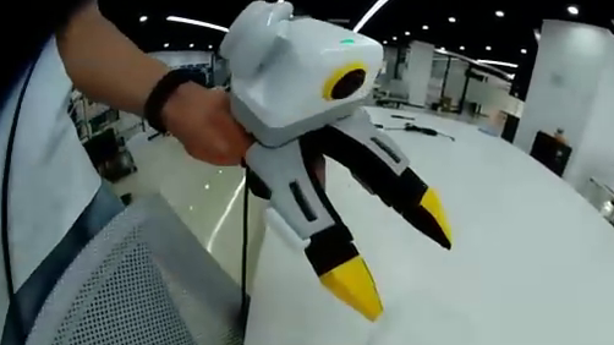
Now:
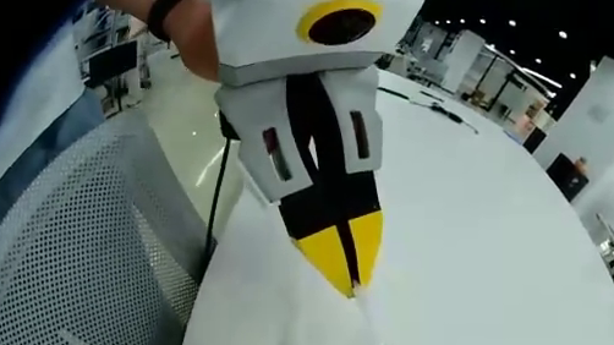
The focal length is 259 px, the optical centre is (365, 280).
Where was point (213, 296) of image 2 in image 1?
out of view
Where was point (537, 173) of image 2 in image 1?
[523, 159]
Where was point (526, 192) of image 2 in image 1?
[517, 181]
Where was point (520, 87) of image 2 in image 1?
[481, 80]
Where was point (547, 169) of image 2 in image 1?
[530, 152]
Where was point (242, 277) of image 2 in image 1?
[280, 324]
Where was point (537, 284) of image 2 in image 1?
[550, 262]
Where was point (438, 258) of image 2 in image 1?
[452, 265]
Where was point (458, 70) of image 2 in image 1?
[419, 82]
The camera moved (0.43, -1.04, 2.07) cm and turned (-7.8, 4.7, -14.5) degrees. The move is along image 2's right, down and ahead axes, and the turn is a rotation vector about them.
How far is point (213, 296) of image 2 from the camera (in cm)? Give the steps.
In image 1: out of view, so can't triangulate
Depth ≈ 19.3 cm
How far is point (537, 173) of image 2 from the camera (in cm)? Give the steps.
In image 1: (523, 159)
Lens distortion: too large to triangulate
Depth ≈ 91.6 cm
